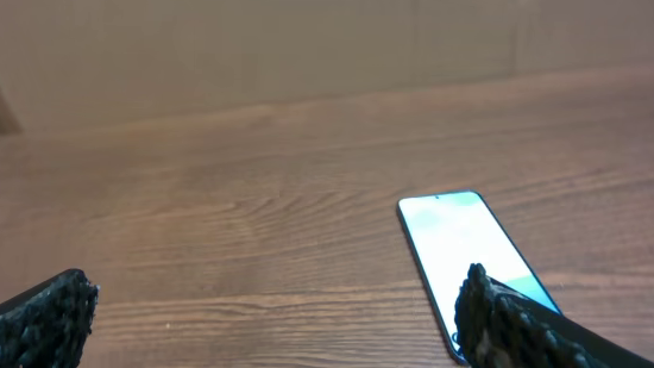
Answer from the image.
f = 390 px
[request] How far are you from the phone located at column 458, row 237? Measure from the fingertips. A rough figure will do.
[reply] 26 centimeters.
